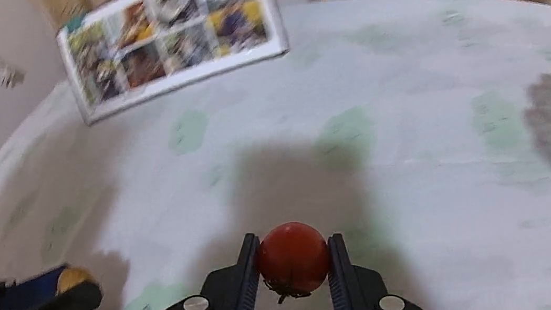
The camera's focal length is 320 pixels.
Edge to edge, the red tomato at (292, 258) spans 3 centimeters.
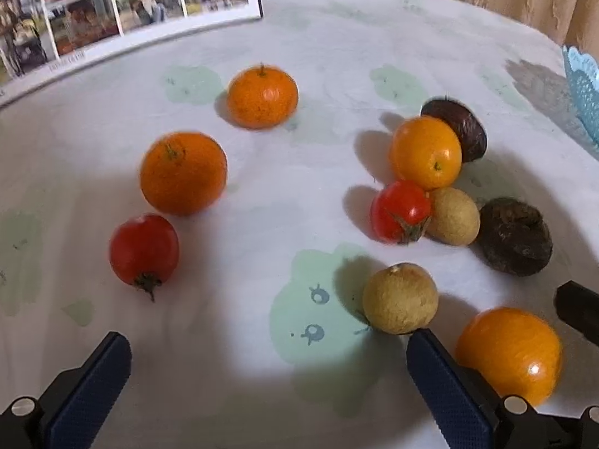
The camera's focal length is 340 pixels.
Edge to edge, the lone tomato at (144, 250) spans 3 centimeters.
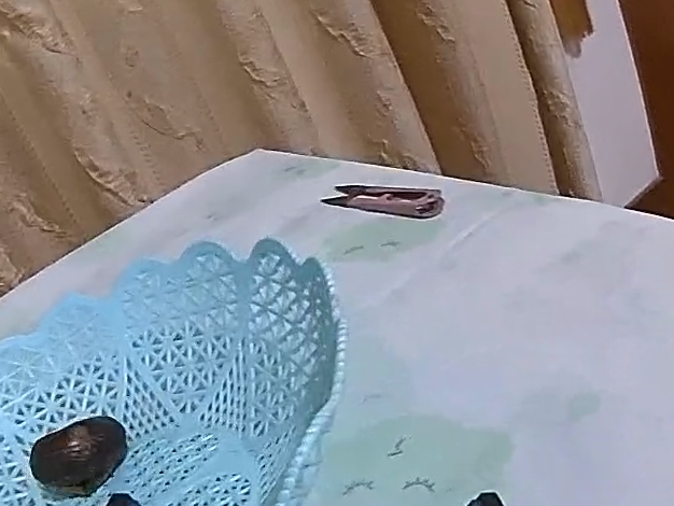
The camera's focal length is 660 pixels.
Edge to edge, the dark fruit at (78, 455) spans 3 centimeters.
